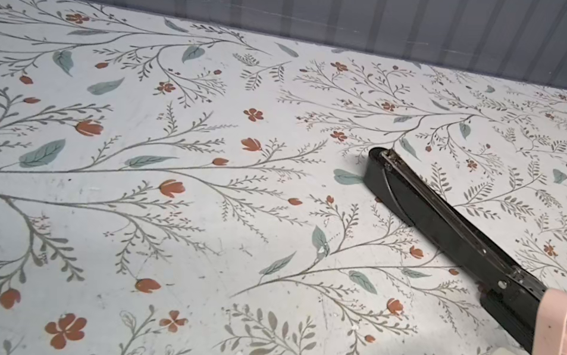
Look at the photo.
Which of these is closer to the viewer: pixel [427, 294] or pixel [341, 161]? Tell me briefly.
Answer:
Pixel [427, 294] sits closer.
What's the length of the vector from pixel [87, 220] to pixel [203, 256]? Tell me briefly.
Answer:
Just about 6.7 centimeters.
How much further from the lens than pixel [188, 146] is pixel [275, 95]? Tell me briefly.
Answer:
It's 7.2 centimeters deeper.
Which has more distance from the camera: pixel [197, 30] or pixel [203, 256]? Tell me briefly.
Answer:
That's pixel [197, 30].
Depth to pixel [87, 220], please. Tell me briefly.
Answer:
I'd say 27.1 centimeters.
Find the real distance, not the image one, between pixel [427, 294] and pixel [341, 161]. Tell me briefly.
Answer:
Roughly 13.7 centimeters in a straight line.
